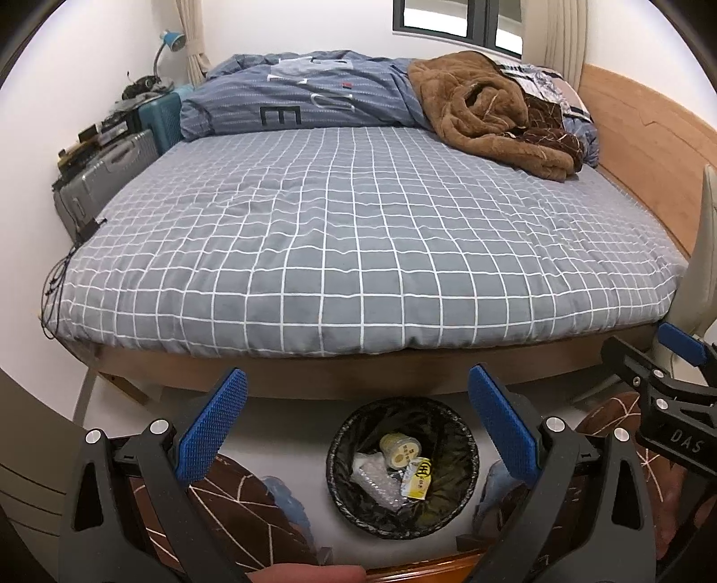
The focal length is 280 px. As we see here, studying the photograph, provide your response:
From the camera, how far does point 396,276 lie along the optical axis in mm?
345

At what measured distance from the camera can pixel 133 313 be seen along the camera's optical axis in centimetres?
31.0

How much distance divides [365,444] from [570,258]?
1.912 feet

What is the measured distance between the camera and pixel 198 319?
32.2cm

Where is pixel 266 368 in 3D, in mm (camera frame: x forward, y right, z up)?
(404, -140, -115)

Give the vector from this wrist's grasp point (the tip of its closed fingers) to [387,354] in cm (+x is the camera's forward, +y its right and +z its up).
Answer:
(25.6, 4.5, -5.0)

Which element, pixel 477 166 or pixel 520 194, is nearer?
pixel 520 194

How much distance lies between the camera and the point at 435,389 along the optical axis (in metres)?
0.487

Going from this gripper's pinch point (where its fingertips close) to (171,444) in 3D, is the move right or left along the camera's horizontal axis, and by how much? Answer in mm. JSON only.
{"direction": "left", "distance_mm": 56}

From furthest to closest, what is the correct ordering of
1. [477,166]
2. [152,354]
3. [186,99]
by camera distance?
[186,99], [477,166], [152,354]

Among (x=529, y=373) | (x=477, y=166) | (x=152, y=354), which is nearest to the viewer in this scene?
(x=152, y=354)

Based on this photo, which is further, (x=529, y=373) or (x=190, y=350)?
(x=529, y=373)

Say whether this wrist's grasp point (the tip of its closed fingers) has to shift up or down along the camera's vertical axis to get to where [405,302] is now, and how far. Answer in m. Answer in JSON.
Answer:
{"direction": "up", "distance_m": 0.026}

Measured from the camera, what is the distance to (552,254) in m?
0.400

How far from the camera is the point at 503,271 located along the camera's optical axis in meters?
0.356

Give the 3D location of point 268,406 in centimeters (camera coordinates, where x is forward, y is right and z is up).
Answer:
(73.6, -25.8, -32.8)

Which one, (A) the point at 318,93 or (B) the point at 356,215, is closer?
(B) the point at 356,215

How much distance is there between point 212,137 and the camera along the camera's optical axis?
2.862 ft

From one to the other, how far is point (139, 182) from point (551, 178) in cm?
129.6

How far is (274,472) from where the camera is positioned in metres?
0.605

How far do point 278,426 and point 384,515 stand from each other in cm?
40.5

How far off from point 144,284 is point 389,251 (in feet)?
1.209

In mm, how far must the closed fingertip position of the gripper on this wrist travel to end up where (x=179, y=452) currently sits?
89

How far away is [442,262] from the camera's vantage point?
1.180 feet

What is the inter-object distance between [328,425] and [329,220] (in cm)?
55.6

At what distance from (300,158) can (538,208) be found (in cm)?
60.3

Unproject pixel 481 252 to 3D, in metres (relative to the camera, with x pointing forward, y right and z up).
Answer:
(0.378, 0.186, 0.063)
